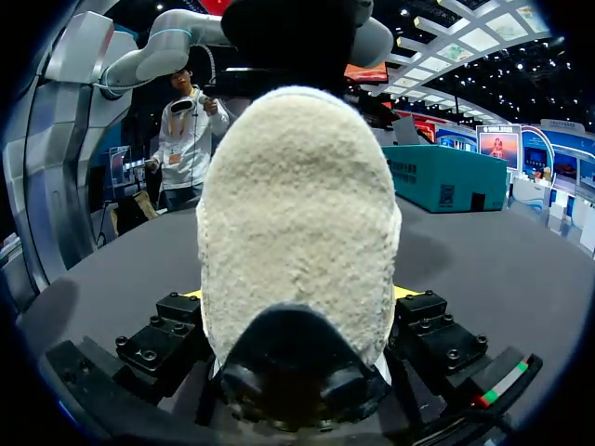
For this image, determine the depth of the point at (165, 150). Tell me briefly.
Around 1.065 m.
Check whether the distance from the camera to the point at (413, 85) is below 1.8 m. Return a boolean.
False
Find the depth of the point at (407, 255). Tell me briefly.
0.204 m, roughly.
I'd like the distance from the camera to the point at (152, 274). Tell me briefly.
0.168 m or so.
Next, the distance between the point at (188, 95) and the point at (419, 136). Tell me briefly.
Around 2.929 m.
Which has more distance from the camera: the point at (188, 95) or the point at (419, 136)? Tell me briefly.
The point at (419, 136) is further.
Is the point at (204, 158) less than 0.9 m away from where the picture was taken? Return a boolean.
False
